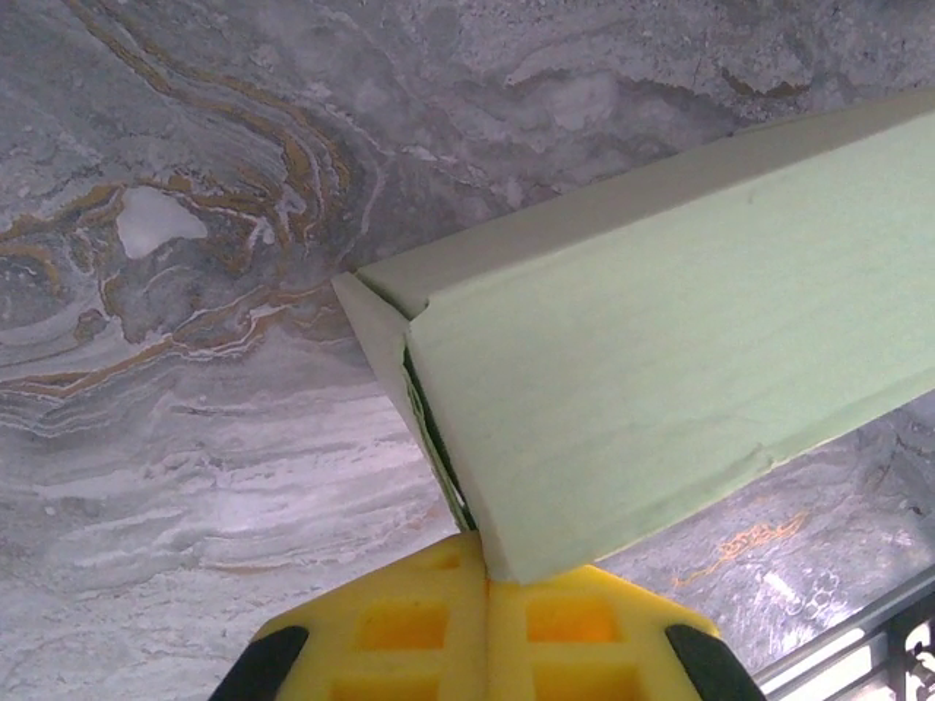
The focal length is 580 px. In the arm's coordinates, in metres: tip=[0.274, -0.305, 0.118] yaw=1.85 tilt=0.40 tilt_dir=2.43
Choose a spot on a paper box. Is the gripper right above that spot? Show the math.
Paper box: pixel (599, 358)
Where the gripper would land: (378, 392)
Error right in the picture ≈ 0.012 m
Error up in the picture ≈ 0.036 m
Picture right, in the arm's axes = (cos(yaw), sin(yaw)) = (cos(1.85), sin(1.85)) = (-0.276, 0.961)
Picture up, in the arm's axes = (-sin(yaw), cos(yaw)) = (-0.961, -0.276)
Move = error right × picture right + error up × picture up = 0.012 × (-0.276, 0.961) + 0.036 × (-0.961, -0.276) = (-0.038, 0.002) m
Target = tip + move = (0.274, -0.305) + (-0.038, 0.002) = (0.236, -0.303) m
Length of the move = √((-0.038)² + 0.002²) = 0.038 m
Lined up (within 0.02 m)? 0.038 ≥ 0.02, so no
